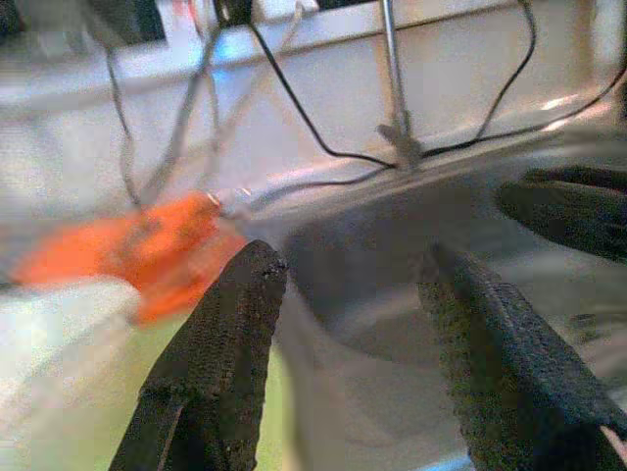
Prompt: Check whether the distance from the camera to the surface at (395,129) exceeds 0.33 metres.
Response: Yes

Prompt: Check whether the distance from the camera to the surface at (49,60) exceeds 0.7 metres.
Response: No

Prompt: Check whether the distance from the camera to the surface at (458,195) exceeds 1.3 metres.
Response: No

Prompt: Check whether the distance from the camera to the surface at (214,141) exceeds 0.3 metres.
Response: Yes

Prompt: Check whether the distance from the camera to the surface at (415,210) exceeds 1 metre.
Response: No

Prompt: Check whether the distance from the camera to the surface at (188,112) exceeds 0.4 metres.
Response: Yes

